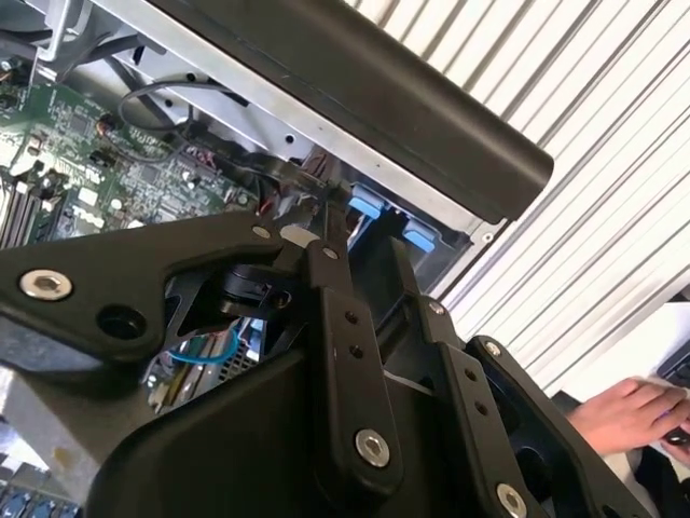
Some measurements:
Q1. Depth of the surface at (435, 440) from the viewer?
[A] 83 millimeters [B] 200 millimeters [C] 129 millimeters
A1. [A] 83 millimeters

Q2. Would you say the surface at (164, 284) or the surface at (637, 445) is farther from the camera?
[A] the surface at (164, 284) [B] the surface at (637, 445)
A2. [B] the surface at (637, 445)

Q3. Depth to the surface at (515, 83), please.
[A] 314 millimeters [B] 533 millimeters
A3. [A] 314 millimeters

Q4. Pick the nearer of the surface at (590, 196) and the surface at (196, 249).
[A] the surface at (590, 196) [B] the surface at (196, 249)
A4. [B] the surface at (196, 249)

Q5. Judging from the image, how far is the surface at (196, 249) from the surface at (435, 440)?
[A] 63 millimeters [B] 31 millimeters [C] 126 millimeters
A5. [A] 63 millimeters

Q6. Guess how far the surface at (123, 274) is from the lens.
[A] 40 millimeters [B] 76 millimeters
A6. [B] 76 millimeters

